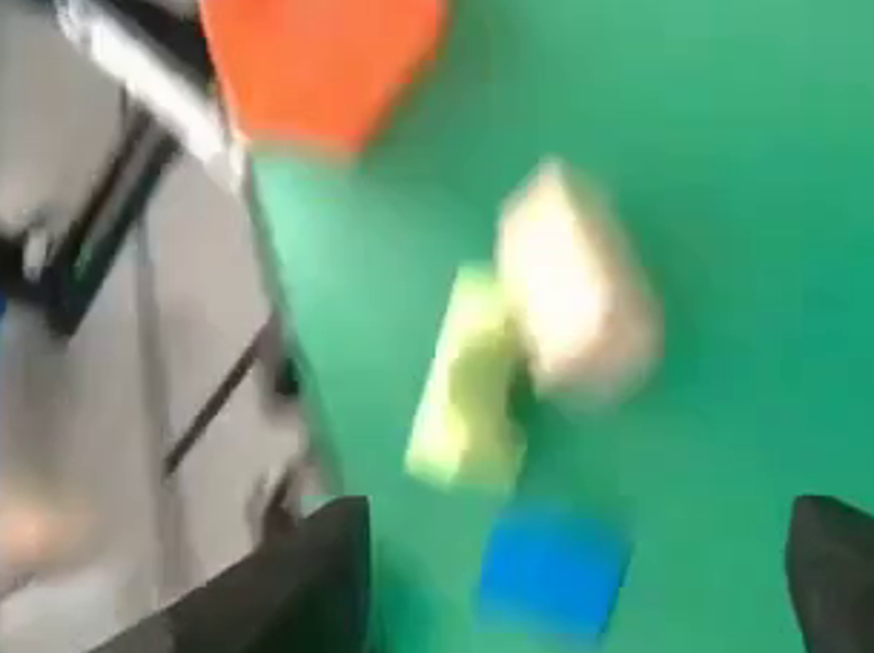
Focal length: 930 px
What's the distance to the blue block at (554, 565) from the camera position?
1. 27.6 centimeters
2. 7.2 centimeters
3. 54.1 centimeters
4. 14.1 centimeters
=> 1. 27.6 centimeters
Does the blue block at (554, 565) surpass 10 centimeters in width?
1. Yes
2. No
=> 2. No
